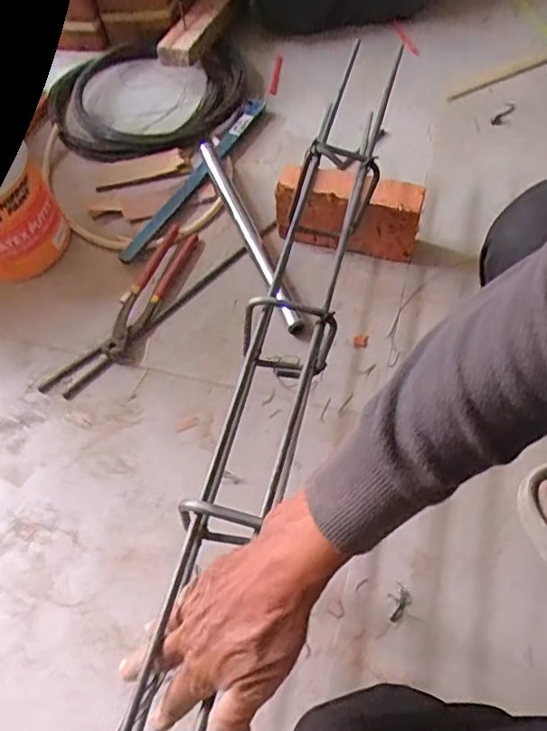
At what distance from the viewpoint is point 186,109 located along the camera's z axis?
0.962m

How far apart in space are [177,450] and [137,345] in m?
0.152

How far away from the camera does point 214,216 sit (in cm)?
82.7

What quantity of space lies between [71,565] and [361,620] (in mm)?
304

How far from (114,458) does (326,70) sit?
2.349 ft

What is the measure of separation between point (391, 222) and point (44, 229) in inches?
18.20

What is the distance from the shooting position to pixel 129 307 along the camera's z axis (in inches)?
29.85

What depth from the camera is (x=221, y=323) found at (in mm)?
745

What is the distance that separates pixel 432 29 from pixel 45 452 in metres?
0.941

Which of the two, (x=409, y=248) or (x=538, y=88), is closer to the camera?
(x=409, y=248)

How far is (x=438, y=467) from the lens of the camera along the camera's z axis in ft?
0.931

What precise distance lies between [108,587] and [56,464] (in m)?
0.159

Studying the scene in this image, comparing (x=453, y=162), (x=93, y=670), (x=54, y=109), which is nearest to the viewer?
(x=93, y=670)

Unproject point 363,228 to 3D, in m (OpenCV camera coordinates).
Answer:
(0.116, -0.176, 0.736)

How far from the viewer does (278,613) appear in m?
0.326

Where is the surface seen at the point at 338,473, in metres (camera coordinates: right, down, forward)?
(0.036, 0.059, 0.316)

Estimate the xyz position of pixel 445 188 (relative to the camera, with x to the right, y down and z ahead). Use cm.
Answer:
(24.7, -25.4, 82.4)

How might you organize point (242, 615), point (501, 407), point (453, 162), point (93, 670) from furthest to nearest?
point (453, 162) → point (93, 670) → point (242, 615) → point (501, 407)

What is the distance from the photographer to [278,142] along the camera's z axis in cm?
91.9

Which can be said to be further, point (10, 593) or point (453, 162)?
point (453, 162)

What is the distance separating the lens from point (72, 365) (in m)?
0.731

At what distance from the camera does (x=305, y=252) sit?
31.11 inches
